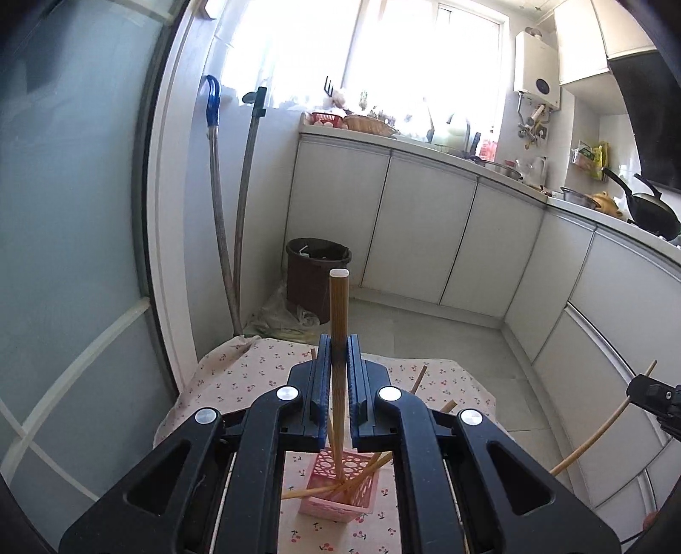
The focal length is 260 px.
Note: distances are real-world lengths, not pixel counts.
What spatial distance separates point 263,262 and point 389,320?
619 mm

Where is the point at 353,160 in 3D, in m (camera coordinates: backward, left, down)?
(-1.028, -0.052, -0.495)

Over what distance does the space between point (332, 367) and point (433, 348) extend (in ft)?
3.471

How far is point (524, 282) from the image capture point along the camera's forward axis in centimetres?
108.3

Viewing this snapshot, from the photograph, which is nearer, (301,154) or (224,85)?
(224,85)

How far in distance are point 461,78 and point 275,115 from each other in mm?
1415

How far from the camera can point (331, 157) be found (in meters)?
1.036

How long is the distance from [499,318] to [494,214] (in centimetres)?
56.3

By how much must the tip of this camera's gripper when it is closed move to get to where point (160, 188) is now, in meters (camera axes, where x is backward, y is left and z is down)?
(-0.119, 0.218, -0.144)

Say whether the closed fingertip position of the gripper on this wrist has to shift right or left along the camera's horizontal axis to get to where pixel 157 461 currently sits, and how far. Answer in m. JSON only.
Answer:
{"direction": "left", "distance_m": 0.047}

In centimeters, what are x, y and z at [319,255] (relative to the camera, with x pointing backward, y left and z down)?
(-113.9, 9.0, -9.9)

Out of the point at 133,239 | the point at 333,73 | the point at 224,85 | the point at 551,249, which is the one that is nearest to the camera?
the point at 133,239

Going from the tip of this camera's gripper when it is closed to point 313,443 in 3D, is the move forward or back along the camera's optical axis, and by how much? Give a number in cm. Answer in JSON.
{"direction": "back", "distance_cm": 6.4}

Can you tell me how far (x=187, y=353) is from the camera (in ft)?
1.274

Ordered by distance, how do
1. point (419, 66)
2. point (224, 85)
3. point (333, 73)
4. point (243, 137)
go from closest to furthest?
point (224, 85), point (243, 137), point (333, 73), point (419, 66)

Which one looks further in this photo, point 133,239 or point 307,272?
point 307,272

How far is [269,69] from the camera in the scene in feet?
1.867

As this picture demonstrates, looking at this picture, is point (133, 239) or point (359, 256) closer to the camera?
point (133, 239)

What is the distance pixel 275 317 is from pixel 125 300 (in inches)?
29.69

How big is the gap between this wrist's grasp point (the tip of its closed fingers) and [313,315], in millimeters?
861

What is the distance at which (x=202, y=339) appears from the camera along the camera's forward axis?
60.9cm

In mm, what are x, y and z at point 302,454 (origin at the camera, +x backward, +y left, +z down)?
(-322, 56, 260)

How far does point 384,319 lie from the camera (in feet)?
3.939

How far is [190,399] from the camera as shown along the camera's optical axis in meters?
0.357

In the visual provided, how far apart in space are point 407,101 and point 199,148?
1.514m

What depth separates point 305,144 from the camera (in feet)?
3.372

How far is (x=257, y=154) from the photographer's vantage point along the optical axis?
71.5 centimetres
